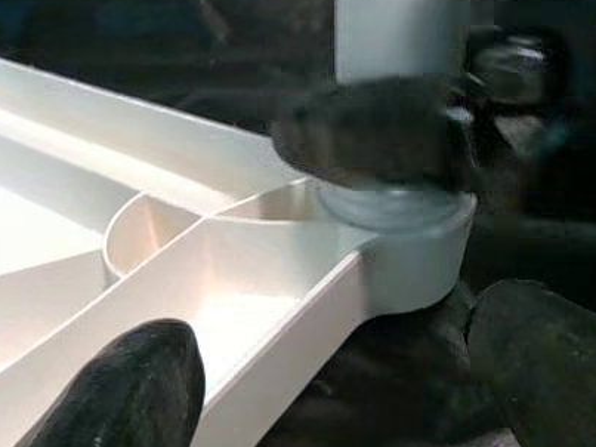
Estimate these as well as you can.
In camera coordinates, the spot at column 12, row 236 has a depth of 213 millimetres.
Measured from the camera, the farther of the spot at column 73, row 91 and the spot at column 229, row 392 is the spot at column 73, row 91.
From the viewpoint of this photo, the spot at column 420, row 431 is 139 millimetres away.
